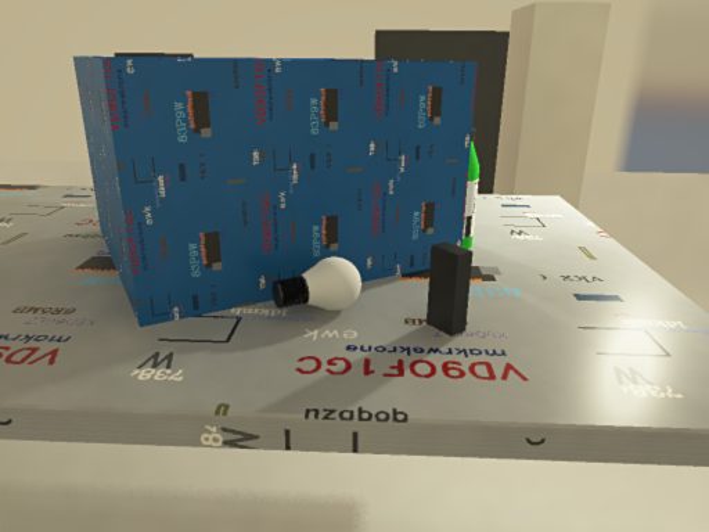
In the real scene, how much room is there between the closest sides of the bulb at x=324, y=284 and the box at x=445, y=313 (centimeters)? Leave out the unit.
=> 6.3
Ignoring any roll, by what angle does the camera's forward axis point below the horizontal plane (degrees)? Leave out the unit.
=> 21
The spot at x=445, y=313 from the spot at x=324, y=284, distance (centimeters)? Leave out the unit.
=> 10.7
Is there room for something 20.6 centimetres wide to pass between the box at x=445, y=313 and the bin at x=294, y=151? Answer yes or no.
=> no
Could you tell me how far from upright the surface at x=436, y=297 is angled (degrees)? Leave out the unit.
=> 0
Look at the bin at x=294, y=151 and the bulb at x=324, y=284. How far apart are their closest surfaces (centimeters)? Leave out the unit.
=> 1.8
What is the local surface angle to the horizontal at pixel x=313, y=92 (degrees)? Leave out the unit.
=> 90
